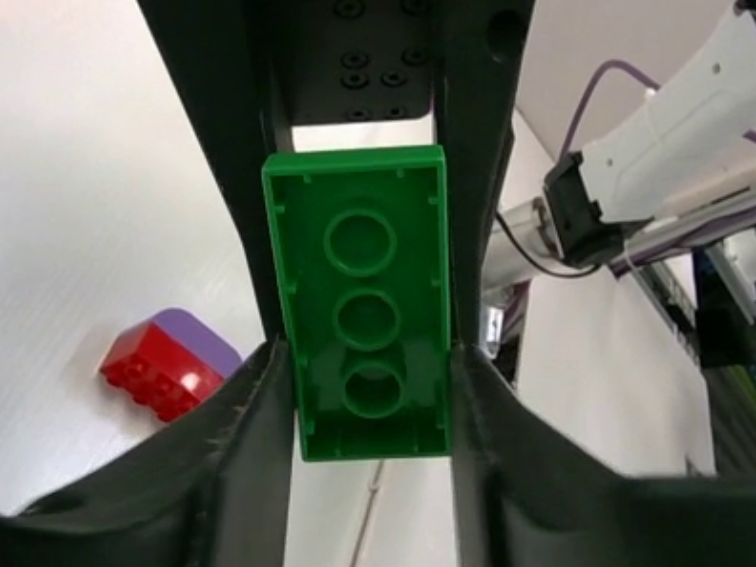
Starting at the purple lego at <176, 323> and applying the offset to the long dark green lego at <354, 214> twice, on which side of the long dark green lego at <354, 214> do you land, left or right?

right

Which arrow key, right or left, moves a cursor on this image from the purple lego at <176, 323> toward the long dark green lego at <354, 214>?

right

